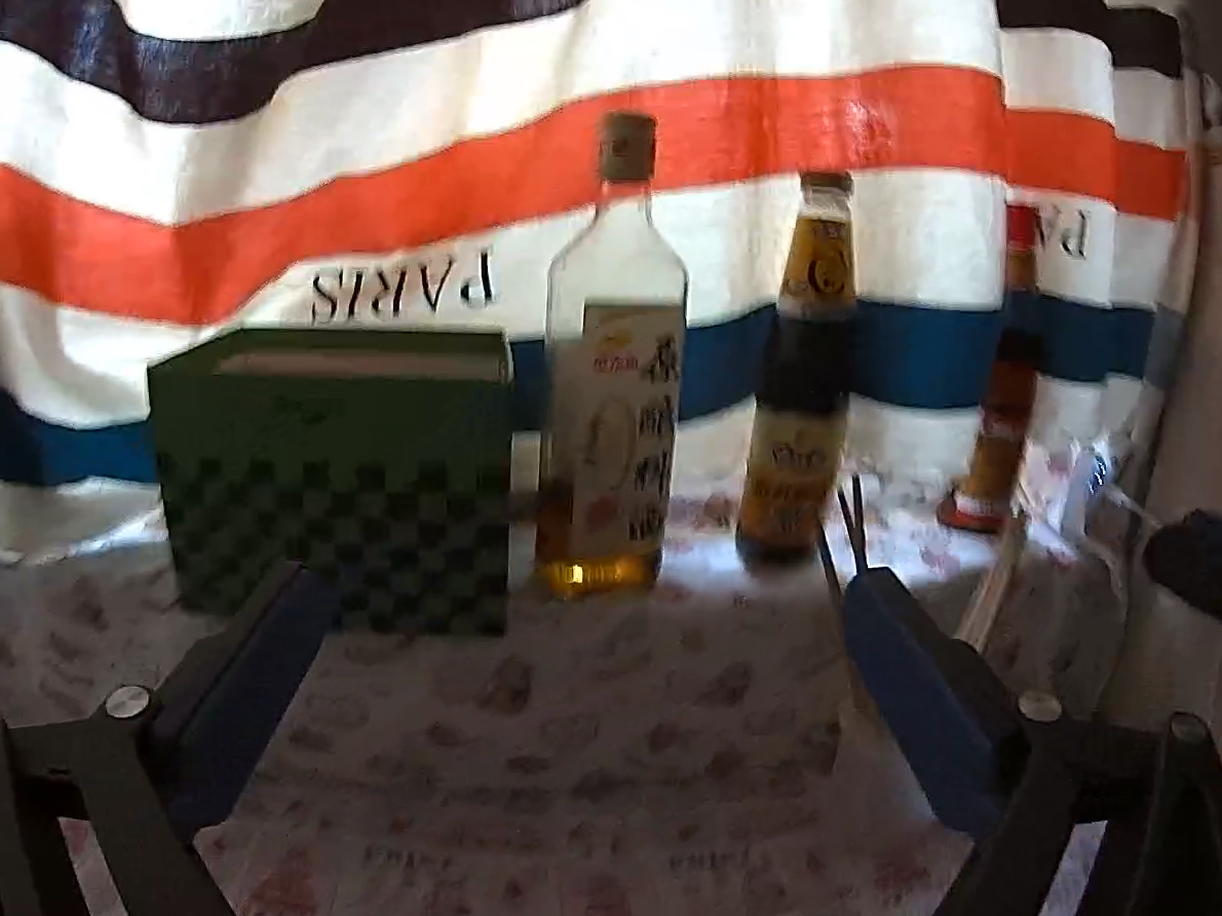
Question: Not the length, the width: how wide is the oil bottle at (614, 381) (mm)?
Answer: 70 millimeters

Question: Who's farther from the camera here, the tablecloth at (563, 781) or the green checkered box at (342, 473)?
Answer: the tablecloth

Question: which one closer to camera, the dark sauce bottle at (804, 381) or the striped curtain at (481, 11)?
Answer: the striped curtain

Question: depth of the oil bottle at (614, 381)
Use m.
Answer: 0.308 meters

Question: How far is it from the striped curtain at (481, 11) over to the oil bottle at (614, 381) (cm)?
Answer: 21.8 centimeters

